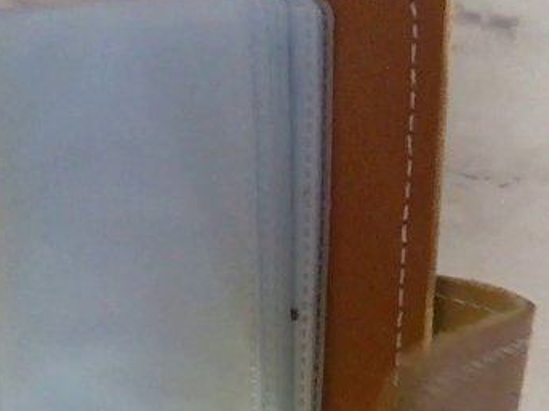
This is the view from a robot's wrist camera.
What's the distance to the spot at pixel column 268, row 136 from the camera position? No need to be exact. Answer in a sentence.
The camera depth at the spot at pixel column 268, row 136 is 91 mm.

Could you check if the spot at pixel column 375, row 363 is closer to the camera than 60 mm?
no

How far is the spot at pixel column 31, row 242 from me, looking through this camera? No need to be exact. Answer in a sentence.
The distance between the lens and the spot at pixel column 31, row 242 is 104 mm.

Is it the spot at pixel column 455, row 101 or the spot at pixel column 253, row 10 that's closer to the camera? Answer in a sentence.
Comparing the spot at pixel column 455, row 101 with the spot at pixel column 253, row 10, the nearer to the camera is the spot at pixel column 253, row 10.

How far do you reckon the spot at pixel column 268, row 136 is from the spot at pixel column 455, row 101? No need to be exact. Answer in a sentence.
The spot at pixel column 268, row 136 and the spot at pixel column 455, row 101 are 37 mm apart.

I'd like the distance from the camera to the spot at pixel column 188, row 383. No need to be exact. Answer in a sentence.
The depth of the spot at pixel column 188, row 383 is 99 mm.

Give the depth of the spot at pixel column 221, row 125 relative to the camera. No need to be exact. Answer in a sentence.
In this image, the depth of the spot at pixel column 221, row 125 is roughly 92 mm.

